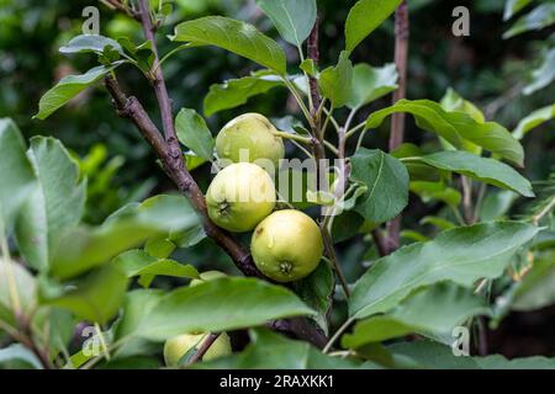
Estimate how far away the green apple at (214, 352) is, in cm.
98.1
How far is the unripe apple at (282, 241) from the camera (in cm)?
94.0
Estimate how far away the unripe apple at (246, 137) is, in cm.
99.0
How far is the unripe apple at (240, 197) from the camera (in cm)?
94.2
